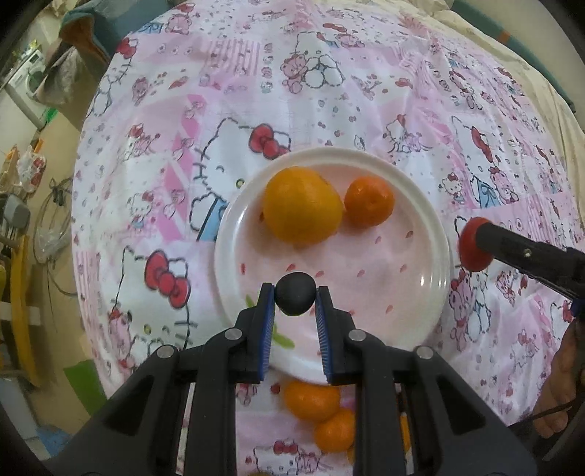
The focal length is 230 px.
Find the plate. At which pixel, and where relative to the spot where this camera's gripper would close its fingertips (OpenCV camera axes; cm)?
(420, 204), offset (11.9, -6.3, 5.7)

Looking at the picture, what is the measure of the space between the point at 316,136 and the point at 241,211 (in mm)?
112

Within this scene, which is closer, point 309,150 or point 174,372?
point 174,372

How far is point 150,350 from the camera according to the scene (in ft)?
0.45

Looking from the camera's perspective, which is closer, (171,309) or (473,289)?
(171,309)

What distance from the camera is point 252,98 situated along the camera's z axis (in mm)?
226

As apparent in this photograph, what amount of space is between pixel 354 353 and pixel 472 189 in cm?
25.9

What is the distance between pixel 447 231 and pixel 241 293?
7.96 inches

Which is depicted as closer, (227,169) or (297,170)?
(297,170)

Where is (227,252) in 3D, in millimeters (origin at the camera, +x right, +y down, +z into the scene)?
(-50, 13, 167)

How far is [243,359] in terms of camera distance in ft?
0.23

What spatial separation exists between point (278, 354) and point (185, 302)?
0.260 ft

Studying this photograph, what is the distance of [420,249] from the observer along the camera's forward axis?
0.19 meters

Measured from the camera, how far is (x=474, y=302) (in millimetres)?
175

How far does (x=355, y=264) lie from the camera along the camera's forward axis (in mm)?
191

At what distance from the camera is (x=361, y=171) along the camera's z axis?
198mm

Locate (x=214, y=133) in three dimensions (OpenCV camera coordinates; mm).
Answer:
(-82, -104, 205)

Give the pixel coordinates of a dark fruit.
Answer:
(294, 297)

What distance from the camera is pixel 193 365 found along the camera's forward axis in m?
0.06
